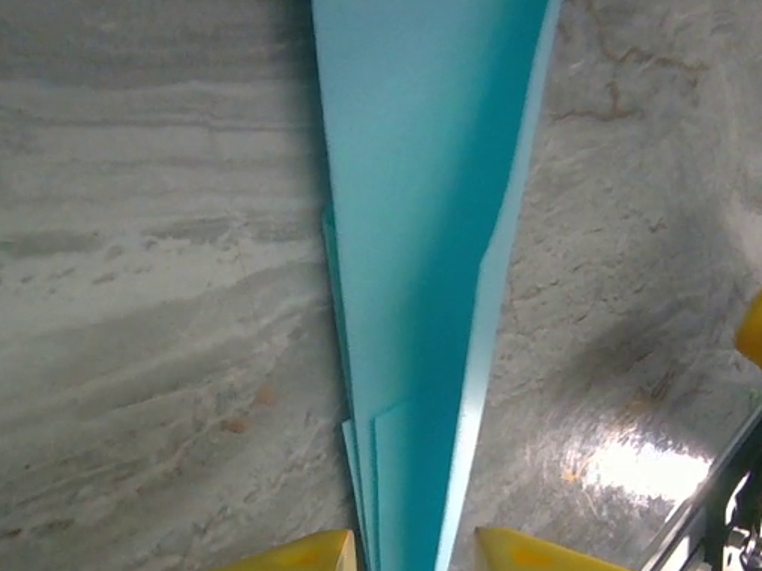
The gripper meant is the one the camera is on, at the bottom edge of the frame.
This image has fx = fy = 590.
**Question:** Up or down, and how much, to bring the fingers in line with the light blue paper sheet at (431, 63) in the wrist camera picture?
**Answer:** Offset is 7.1 centimetres up.

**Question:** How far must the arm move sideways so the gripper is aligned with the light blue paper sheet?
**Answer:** 0.3 centimetres to the right or so.

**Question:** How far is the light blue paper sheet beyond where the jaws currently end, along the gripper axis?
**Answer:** Close to 5.8 centimetres.

